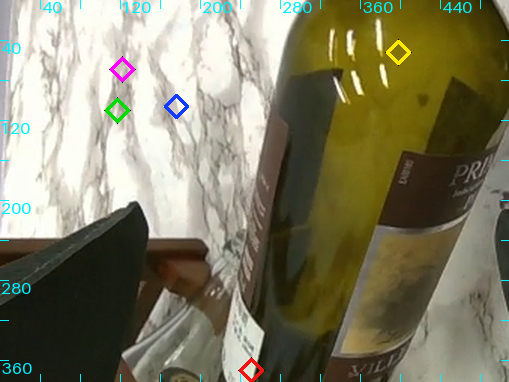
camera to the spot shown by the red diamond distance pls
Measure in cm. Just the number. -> 23.4
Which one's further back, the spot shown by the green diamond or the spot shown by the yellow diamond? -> spot shown by the green diamond
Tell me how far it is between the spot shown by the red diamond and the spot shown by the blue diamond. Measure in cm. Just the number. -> 33.0
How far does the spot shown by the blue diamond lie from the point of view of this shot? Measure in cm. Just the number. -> 52.4
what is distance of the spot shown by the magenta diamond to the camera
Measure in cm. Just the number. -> 58.7
